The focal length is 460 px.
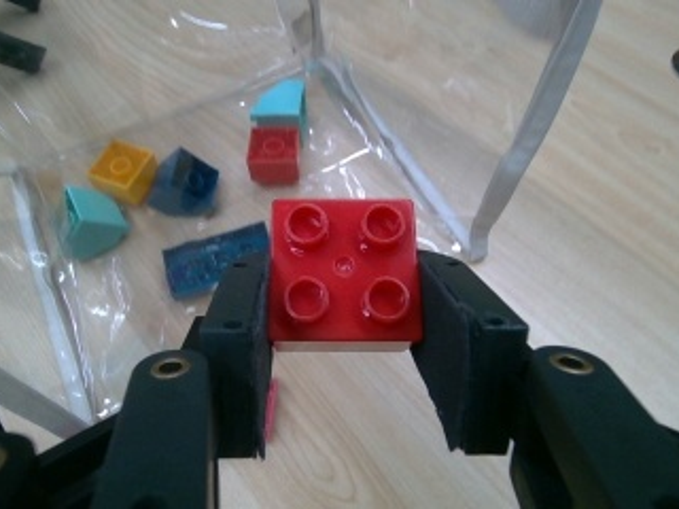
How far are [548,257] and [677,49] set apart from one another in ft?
0.730

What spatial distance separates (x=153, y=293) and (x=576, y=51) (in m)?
0.236

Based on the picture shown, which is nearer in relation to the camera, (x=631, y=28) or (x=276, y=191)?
(x=276, y=191)

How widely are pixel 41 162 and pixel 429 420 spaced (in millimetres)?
305

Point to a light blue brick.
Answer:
(281,102)

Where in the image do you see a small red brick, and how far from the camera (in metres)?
(274,155), 0.289 metres

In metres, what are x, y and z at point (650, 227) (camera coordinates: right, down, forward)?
(0.190, -0.016, 0.298)

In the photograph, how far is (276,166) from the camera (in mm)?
289

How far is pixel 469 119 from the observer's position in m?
0.335

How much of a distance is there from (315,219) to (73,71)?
0.347m

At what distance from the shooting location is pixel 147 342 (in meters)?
0.254

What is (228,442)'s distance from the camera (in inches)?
3.00

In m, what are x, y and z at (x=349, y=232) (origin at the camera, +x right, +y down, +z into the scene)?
(0.002, -0.005, 0.107)

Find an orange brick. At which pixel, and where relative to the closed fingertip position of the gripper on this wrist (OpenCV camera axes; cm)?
[122,170], offset (-13.8, -6.0, 17.0)

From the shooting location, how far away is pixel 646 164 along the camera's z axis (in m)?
0.321

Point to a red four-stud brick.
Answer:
(342, 274)

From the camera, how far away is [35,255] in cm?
27.5

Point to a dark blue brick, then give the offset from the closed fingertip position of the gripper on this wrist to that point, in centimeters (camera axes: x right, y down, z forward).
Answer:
(185, 181), offset (-9.5, -5.2, 16.6)

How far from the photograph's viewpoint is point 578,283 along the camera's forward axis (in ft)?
0.919

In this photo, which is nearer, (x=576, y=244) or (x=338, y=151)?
(x=576, y=244)

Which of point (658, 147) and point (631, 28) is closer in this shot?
point (658, 147)

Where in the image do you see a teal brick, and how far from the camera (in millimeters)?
(90,221), 256 millimeters

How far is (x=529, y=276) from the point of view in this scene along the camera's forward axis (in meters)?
0.281
